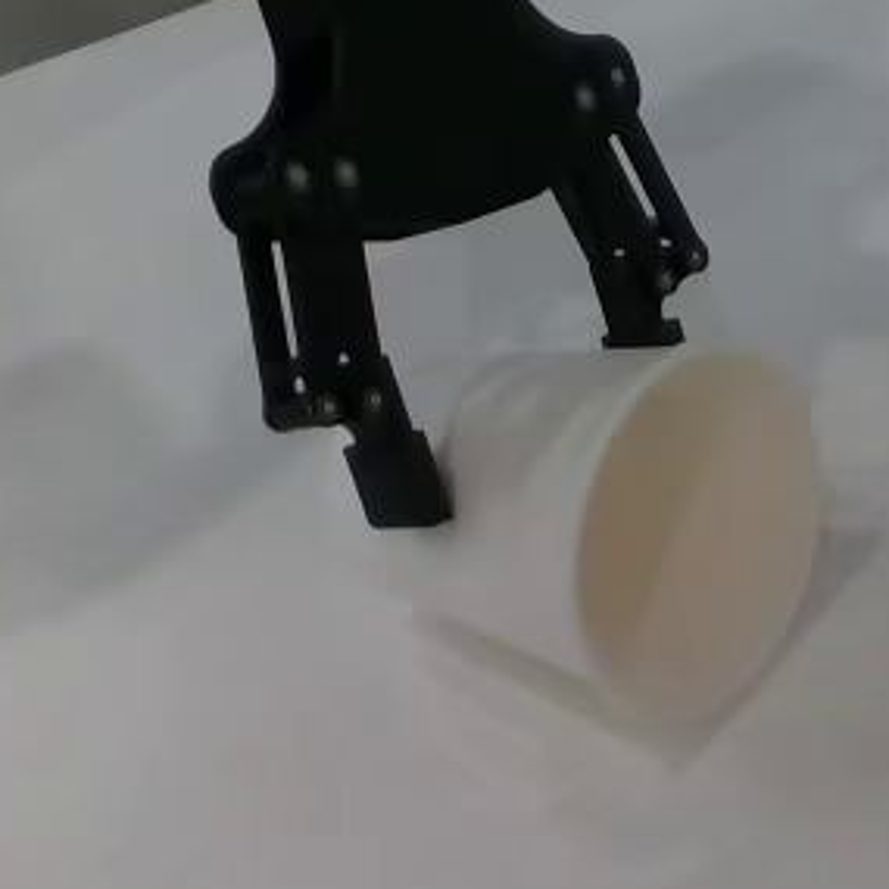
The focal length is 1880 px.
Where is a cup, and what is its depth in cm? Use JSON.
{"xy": [628, 541], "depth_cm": 35.1}
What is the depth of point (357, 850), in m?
0.359
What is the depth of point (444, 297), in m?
0.512
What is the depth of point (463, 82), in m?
0.327
